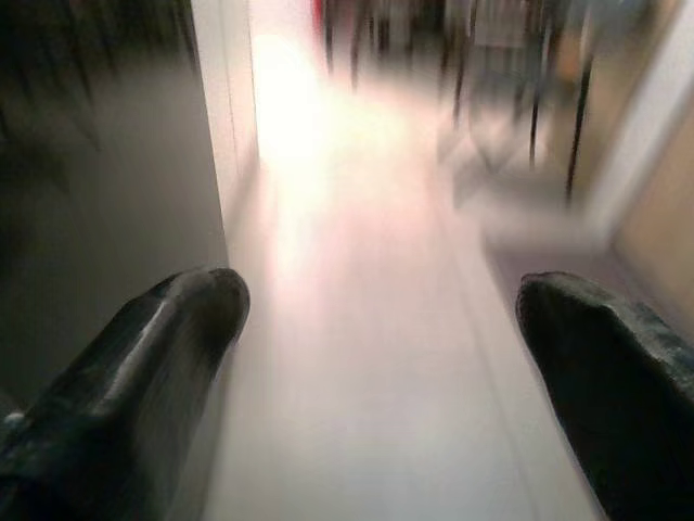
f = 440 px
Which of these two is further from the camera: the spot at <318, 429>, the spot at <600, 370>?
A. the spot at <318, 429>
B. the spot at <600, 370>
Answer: A. the spot at <318, 429>
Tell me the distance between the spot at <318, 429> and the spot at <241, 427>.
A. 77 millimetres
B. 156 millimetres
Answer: B. 156 millimetres
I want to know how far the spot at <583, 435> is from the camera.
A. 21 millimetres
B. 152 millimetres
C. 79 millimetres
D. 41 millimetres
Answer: C. 79 millimetres
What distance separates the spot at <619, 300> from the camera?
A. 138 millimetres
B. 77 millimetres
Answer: B. 77 millimetres
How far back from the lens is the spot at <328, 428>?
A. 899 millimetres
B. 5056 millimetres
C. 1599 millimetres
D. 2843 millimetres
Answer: A. 899 millimetres
